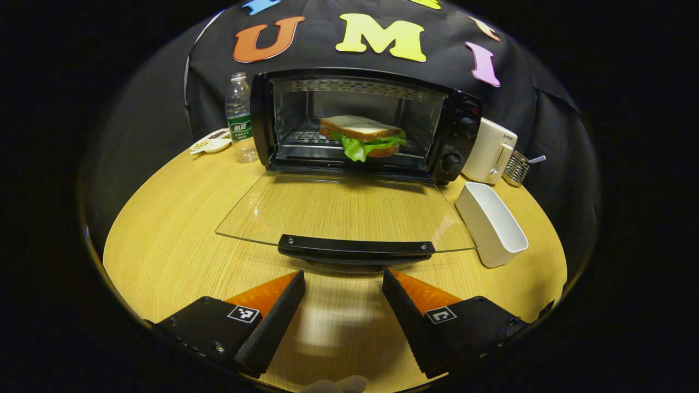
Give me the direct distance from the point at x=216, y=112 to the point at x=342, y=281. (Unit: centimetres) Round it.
83 centimeters
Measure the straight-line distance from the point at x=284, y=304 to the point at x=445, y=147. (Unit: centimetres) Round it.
28 centimeters
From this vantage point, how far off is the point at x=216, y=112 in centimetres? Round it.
49 centimeters
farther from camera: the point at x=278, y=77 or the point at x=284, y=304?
the point at x=278, y=77
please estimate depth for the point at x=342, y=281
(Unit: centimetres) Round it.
15 centimeters
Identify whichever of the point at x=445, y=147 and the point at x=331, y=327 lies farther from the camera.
the point at x=445, y=147
